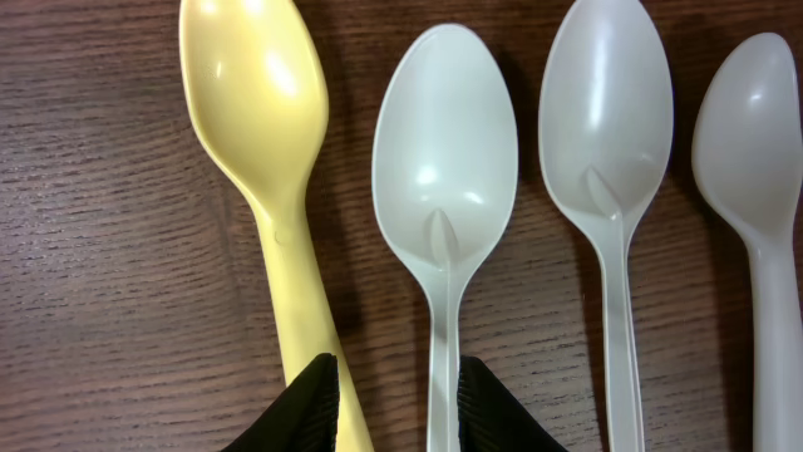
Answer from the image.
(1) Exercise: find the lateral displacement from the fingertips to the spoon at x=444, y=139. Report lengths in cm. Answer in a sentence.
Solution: Taken left-right from the claw, the spoon at x=444, y=139 is located 1.2 centimeters right.
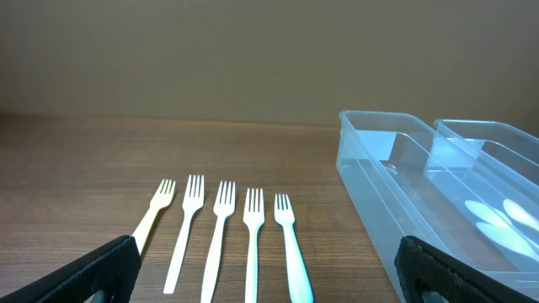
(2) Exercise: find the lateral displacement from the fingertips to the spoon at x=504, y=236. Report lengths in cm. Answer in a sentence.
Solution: Taken left-right from the claw, the spoon at x=504, y=236 is located 30.2 centimeters right.
